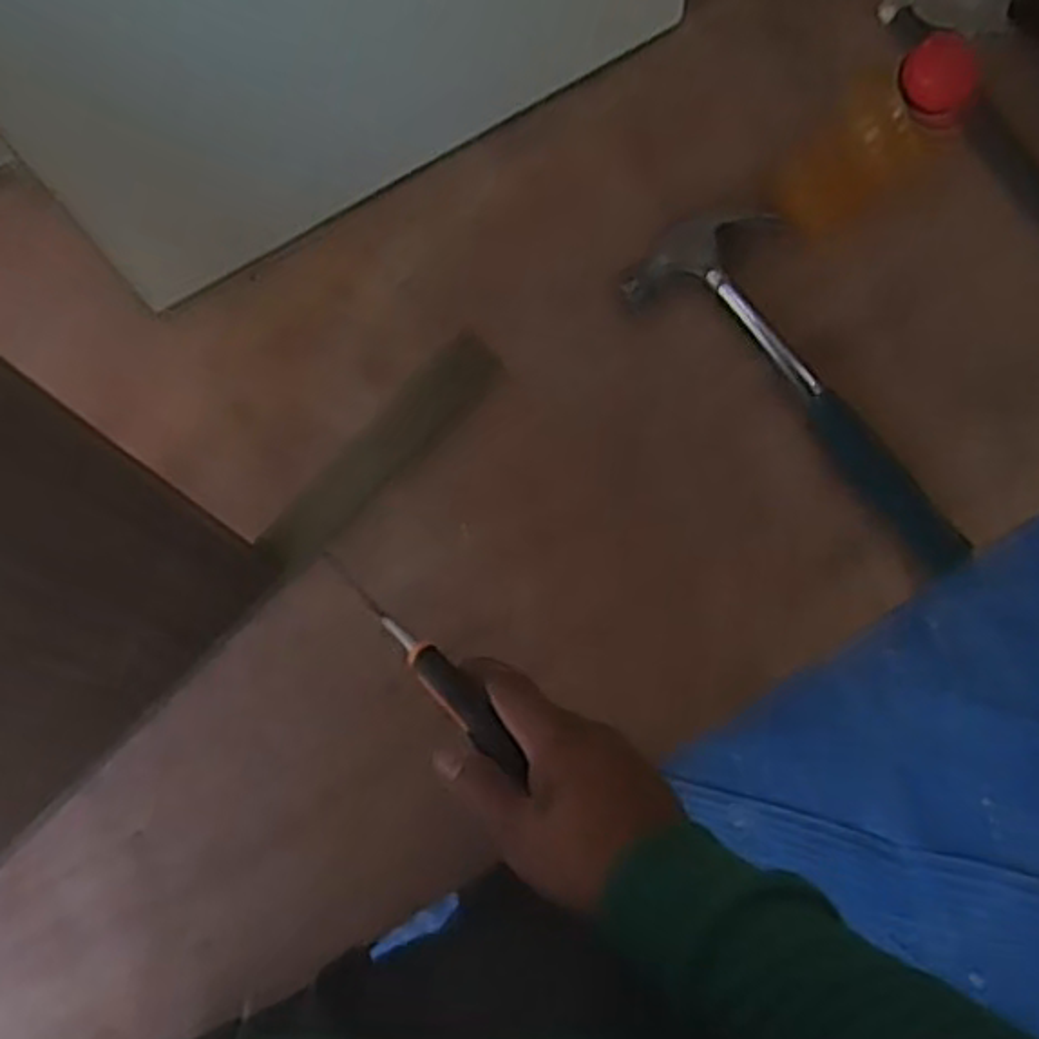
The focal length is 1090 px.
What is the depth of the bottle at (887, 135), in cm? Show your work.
Opposite edges: (966, 41), (796, 230)
Physical size: about 12.7 cm
Size in the image = sqrt((966 - 796)^2 + (230 - 41)^2) = 254 px
Distance = focal length * physical size / size in the image = 1090 * 12.7 / 254 = 54.5 cm
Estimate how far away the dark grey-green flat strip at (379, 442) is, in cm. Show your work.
Opposite edges: (489, 348), (268, 570)
Physical size: about 17.4 cm
Size in the image = sqrt((489 - 268)^2 + (570 - 348)^2) = 313 px
Distance = focal length * physical size / size in the image = 1090 * 17.4 / 313 = 60.6 cm
